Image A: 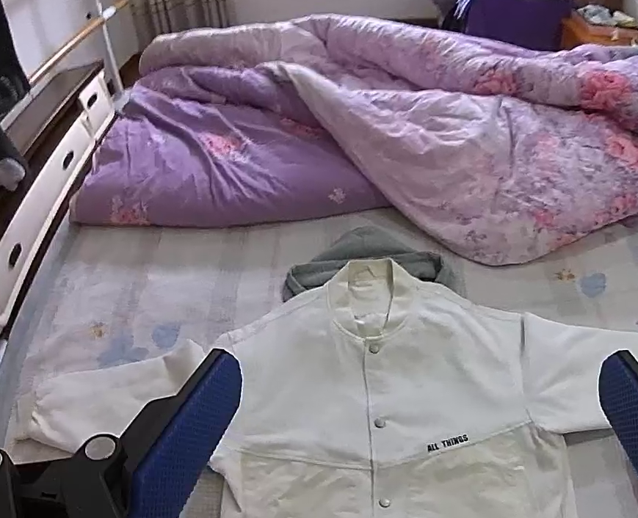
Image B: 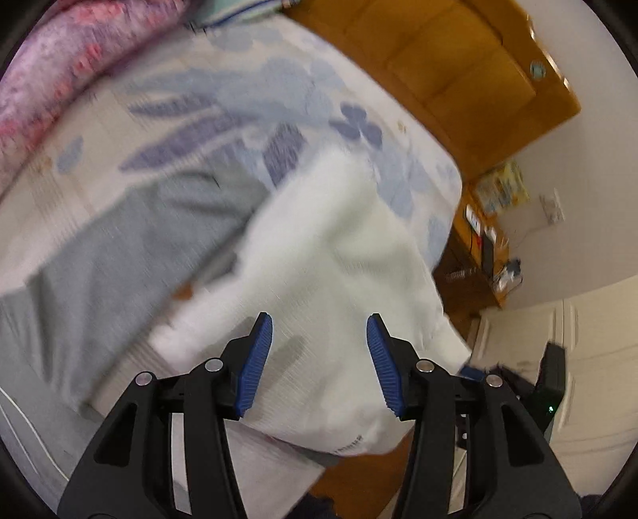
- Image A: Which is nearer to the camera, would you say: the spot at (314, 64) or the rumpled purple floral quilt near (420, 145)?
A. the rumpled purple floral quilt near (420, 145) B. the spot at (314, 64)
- A
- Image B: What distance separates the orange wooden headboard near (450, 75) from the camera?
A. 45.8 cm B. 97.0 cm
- A
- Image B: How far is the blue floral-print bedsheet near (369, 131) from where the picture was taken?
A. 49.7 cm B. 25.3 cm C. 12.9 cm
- A
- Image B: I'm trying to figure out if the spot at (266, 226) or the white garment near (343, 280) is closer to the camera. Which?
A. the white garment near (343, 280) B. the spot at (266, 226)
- B
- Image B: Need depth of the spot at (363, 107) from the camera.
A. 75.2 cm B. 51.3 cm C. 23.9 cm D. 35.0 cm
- B
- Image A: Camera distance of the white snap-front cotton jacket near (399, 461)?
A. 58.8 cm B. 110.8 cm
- A
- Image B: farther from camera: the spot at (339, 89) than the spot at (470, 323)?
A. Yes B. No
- B
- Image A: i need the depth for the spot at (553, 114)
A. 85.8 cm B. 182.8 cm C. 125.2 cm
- A
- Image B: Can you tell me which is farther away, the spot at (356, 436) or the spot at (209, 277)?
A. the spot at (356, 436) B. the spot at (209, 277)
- B
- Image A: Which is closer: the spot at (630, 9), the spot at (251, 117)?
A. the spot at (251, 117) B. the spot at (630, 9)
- A
